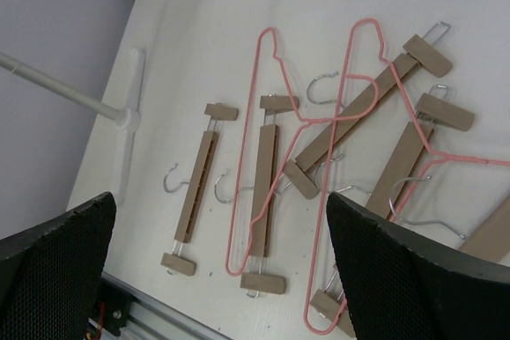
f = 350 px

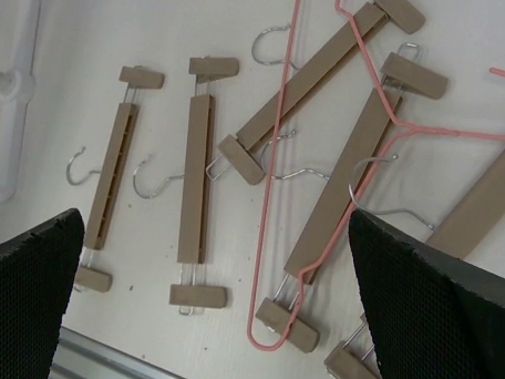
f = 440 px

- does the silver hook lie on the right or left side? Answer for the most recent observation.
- right
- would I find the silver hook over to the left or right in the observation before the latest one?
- right
